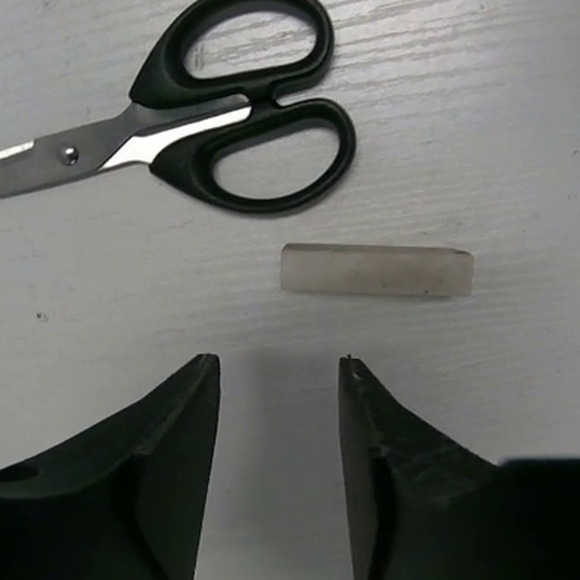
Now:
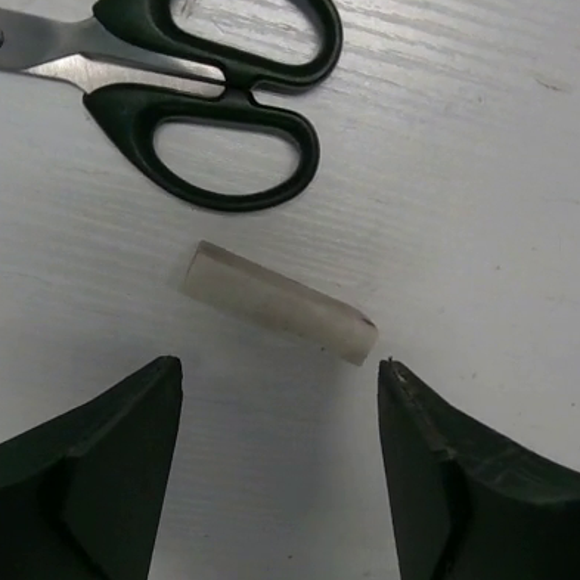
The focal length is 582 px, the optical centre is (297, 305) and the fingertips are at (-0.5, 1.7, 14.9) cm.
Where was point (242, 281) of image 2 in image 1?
[327, 259]
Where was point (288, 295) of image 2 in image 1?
[374, 256]
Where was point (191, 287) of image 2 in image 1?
[287, 283]
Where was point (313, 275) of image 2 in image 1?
[397, 234]
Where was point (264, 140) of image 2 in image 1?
[304, 135]
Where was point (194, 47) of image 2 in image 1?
[214, 87]
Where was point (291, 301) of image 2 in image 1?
[379, 260]
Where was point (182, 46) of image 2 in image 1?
[204, 90]
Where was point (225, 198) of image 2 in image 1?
[289, 197]
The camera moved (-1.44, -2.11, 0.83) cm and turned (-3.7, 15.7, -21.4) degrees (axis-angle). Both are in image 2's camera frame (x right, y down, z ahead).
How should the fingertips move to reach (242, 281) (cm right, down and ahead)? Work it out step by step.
In image 1: (327, 259)
Lens distortion: small
With the camera's turn undone = (327, 259) rotated by (3.7, -15.7, 21.4) degrees = (191, 205)
Parallax in y = 205 - 281 = -76 px
Pixels from centre = 205 - 305 = -100 px
Depth = (focal length × move down - pixels from centre × move ahead) / parallax = (582 × (-2.11) - (-100) × 0.83) / (-76) = (-1228.02 - (-83)) / (-76) = -1145.02 / (-76) = 15.1 cm
Right of the camera = (x - centre x) × depth / focal length = (242 - 297) × 15.1 / 582 = -1.4 cm
Down from the camera = (y - centre y) × depth / focal length = (281 - 305) × 15.1 / 582 = -0.6 cm
Offset = (right, down, depth) - fingertips = (-1.4, -0.6, 15.1) - (-0.5, 1.7, 14.9) = (-0.9, -2.3, 0.2) cm
Between the fingers? no
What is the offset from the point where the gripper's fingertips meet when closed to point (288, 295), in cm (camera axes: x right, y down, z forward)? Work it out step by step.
In image 1: (374, 256)
Lens distortion: small
With the camera's turn undone = (374, 256) rotated by (3.7, -15.7, 21.4) degrees = (237, 221)
Parallax in y = 221 - 295 = -74 px
Pixels from centre = 221 - 305 = -84 px
Depth = (focal length × move down - pixels from centre × move ahead) / parallax = (582 × (-2.11) - (-84) × 0.83) / (-74) = (-1228.02 - (-69.72)) / (-74) = -1158.3 / (-74) = 15.7 cm
Right of the camera = (x - centre x) × depth / focal length = (288 - 297) × 15.7 / 582 = -0.2 cm
Down from the camera = (y - centre y) × depth / focal length = (295 - 305) × 15.7 / 582 = -0.3 cm
Offset = (right, down, depth) - fingertips = (-0.2, -0.3, 15.7) - (-0.5, 1.7, 14.9) = (0.3, -2.0, 0.8) cm
Between the fingers? no
